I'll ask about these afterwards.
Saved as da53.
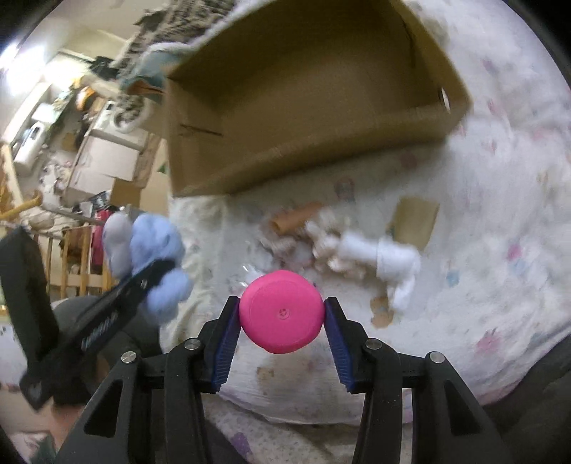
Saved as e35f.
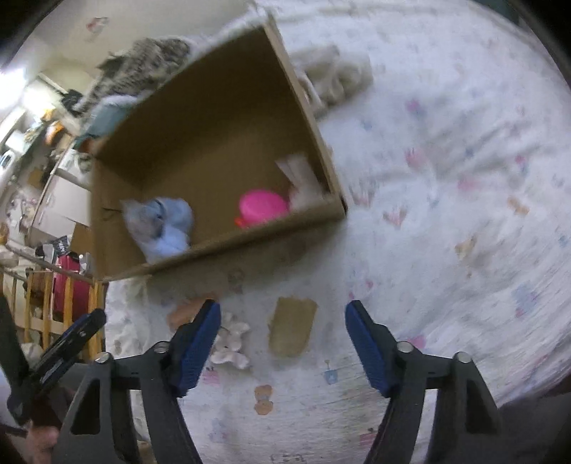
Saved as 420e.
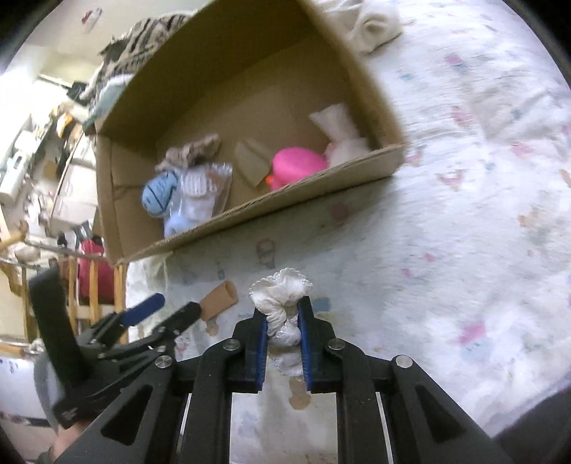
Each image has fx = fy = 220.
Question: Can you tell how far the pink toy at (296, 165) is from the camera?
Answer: 152 millimetres

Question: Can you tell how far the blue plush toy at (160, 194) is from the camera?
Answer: 201 millimetres

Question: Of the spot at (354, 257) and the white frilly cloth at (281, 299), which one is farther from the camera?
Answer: the spot at (354, 257)

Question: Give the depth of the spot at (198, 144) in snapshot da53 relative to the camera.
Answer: 246 millimetres

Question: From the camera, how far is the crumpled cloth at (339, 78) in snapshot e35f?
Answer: 198 millimetres

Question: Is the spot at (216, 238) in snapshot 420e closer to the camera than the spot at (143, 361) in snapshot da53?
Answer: no

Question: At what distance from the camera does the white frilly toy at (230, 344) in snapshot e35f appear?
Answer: 175 millimetres

